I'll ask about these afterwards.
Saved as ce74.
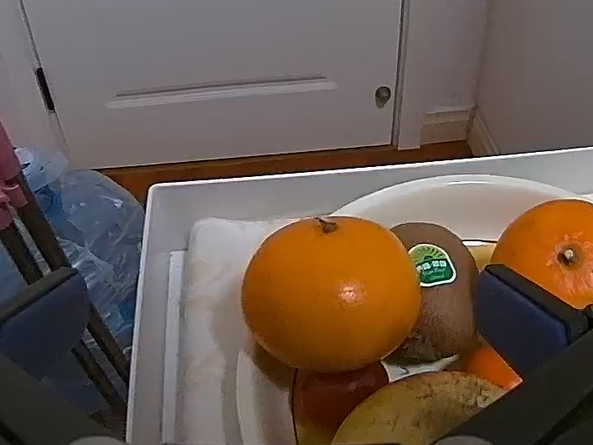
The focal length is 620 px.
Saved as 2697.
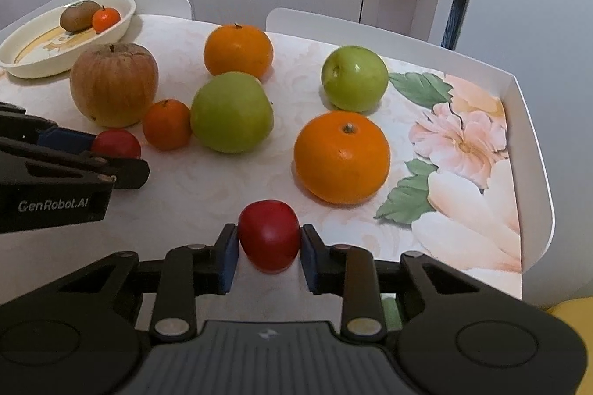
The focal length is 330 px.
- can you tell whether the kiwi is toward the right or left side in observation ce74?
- right
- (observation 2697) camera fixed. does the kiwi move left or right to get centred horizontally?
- right
